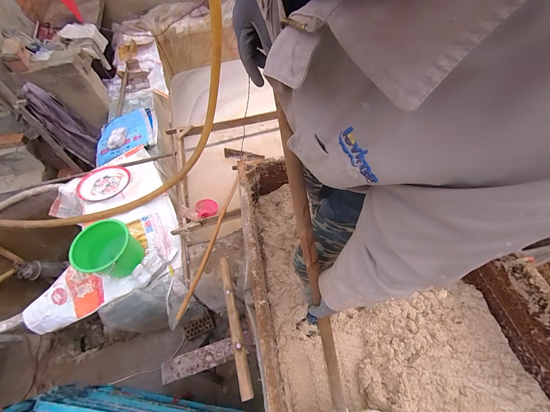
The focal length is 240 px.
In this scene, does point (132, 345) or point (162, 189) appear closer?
point (162, 189)

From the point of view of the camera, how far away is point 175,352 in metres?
1.948

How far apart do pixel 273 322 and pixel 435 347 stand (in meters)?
0.660

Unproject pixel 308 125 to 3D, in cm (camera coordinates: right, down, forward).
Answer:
(3.3, -8.0, 23.7)

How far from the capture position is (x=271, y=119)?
2.303 meters

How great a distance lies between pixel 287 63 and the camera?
0.175 meters

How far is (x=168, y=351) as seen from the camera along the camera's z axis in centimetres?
194.3

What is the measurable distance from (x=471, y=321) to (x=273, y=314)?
84.6 cm

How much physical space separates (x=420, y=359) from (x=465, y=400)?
0.580ft

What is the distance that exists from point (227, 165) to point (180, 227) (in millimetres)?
707

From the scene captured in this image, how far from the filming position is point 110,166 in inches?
81.31

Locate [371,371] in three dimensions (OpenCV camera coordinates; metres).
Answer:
(0.402, 0.686, 0.987)

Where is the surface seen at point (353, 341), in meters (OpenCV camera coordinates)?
(0.343, 0.596, 1.044)

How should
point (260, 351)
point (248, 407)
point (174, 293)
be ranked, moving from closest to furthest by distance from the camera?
point (260, 351) → point (174, 293) → point (248, 407)

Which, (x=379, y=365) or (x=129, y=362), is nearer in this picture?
(x=379, y=365)

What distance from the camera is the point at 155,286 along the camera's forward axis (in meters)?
1.447

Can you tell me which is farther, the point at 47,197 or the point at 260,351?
the point at 47,197

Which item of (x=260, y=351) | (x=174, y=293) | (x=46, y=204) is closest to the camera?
(x=260, y=351)

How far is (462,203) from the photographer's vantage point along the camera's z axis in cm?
15.9

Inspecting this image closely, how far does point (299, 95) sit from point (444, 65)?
5.74 inches

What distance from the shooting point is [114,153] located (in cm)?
215.4

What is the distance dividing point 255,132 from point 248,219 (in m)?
1.436

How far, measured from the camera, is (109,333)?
207.8cm
